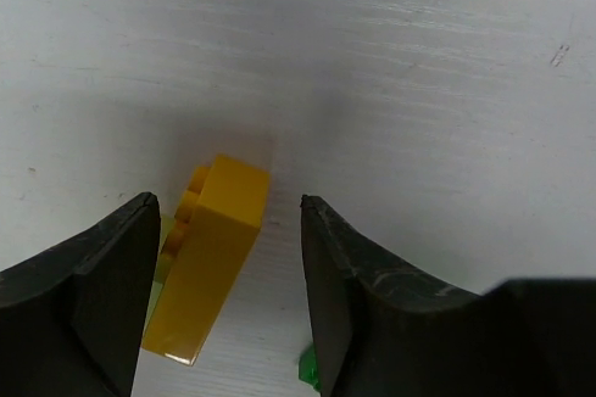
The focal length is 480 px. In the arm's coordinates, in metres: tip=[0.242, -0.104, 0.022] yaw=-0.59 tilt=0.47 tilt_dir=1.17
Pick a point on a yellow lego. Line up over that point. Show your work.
Yellow lego: pixel (212, 258)
Going straight down, the gripper lands at: (228, 205)
Gap right in the picture ≈ -0.002 m
Gap up in the picture ≈ -0.009 m
Picture right, in the arm's axes = (cos(yaw), sin(yaw)) = (cos(-0.59), sin(-0.59)) = (0.831, -0.556)
Picture up, in the arm's axes = (-sin(yaw), cos(yaw)) = (0.556, 0.831)
Move = gap right × picture right + gap up × picture up = -0.002 × (0.831, -0.556) + (-0.009) × (0.556, 0.831) = (-0.007, -0.006) m
New position = tip + move = (0.242, -0.104) + (-0.007, -0.006) = (0.235, -0.110) m
Distance to move = √((-0.007)² + (-0.006)²) = 0.009 m
Lined up to begin with (within 0.02 m)? 0.009 < 0.02, so yes
